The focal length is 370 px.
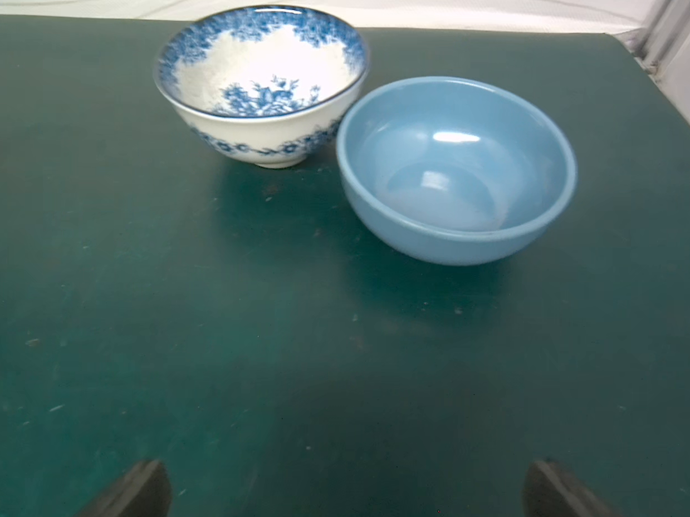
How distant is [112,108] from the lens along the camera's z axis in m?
0.28

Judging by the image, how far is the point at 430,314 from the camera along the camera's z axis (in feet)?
0.62

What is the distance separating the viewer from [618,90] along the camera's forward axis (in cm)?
32.9

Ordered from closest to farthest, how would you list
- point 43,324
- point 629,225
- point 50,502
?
point 50,502 → point 43,324 → point 629,225

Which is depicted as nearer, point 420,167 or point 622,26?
point 420,167

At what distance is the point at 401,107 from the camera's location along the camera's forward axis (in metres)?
0.24

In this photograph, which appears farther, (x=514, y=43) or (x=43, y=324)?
(x=514, y=43)

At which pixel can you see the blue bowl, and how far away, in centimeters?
[456,176], 23.7 centimeters

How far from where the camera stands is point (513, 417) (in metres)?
0.16

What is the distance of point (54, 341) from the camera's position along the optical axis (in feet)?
0.57

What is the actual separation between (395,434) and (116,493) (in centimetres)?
10.8

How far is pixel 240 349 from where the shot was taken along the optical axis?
6.87 inches

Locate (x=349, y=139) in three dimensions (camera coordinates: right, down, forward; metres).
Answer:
(0.003, -0.060, 0.208)

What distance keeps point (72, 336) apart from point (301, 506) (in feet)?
0.42

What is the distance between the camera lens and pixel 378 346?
0.586 feet

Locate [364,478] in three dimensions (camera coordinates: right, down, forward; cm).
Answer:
(0.8, 8.1, 14.5)

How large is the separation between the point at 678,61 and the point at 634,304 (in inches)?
11.84

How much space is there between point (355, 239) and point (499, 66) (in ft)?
0.78
